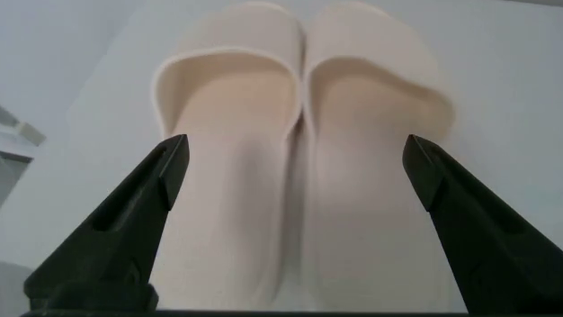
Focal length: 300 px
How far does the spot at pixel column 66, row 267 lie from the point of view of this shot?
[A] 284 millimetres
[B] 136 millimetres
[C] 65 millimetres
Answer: C
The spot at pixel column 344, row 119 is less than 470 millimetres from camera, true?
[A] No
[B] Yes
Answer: B
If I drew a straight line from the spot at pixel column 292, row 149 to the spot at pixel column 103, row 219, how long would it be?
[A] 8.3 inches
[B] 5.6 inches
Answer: B
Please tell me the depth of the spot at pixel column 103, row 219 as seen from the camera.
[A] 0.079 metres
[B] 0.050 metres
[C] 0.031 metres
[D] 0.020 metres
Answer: A
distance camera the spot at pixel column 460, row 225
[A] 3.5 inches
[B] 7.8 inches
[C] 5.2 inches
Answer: A
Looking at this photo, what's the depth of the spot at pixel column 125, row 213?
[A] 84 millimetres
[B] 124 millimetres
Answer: A
